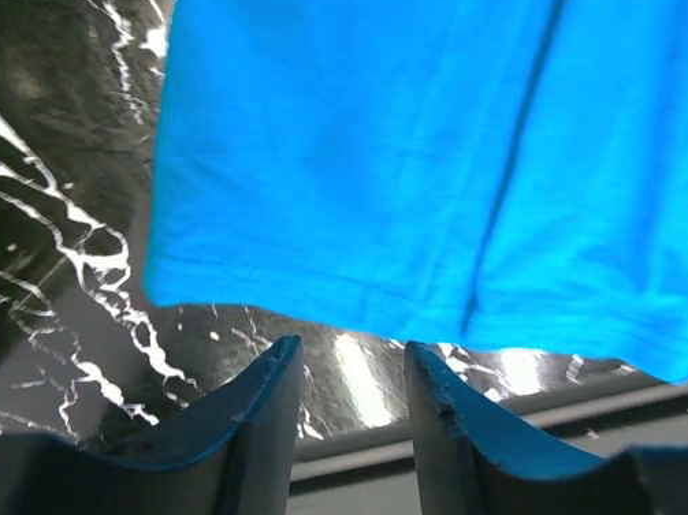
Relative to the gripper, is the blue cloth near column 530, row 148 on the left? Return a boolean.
False
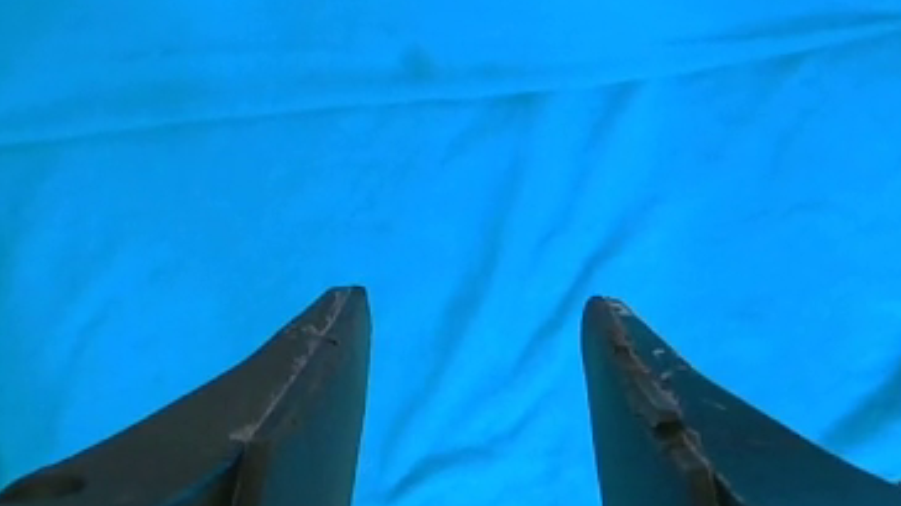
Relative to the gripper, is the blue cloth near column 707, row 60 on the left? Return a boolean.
False
